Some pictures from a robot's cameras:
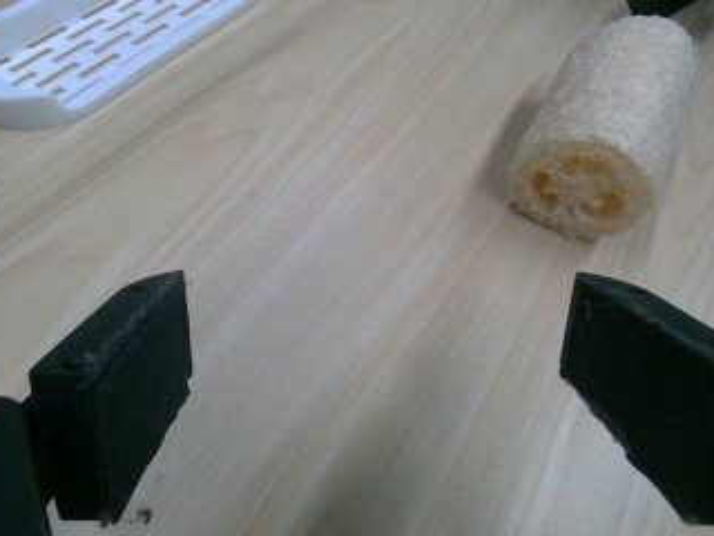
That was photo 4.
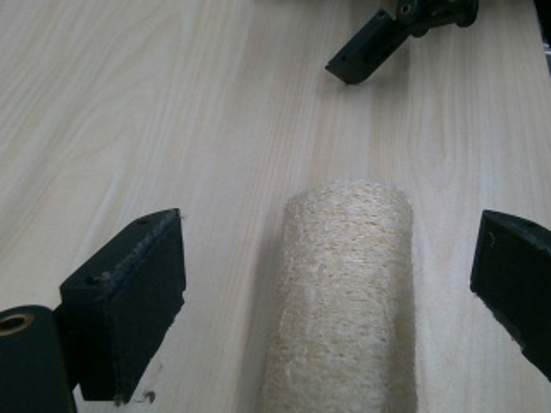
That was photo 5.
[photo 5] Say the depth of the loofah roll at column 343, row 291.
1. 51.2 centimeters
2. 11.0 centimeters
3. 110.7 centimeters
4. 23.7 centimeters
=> 2.
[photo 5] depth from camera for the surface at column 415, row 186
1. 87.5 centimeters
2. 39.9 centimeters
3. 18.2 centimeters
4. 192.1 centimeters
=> 3.
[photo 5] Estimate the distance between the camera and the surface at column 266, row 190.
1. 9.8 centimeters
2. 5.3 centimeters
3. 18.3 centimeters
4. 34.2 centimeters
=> 3.
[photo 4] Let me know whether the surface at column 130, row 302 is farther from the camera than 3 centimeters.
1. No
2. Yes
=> 2.
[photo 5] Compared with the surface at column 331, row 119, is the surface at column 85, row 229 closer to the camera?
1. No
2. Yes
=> 2.
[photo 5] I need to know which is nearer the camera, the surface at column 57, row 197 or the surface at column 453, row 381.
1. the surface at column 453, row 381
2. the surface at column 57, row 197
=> 1.
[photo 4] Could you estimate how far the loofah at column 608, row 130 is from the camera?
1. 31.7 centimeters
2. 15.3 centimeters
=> 2.
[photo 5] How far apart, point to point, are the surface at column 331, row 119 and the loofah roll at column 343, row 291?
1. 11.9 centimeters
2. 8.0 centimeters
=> 1.
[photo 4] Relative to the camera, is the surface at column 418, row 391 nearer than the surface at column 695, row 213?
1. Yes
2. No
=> 1.
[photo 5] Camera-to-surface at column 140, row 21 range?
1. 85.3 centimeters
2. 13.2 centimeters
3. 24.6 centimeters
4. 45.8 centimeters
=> 3.
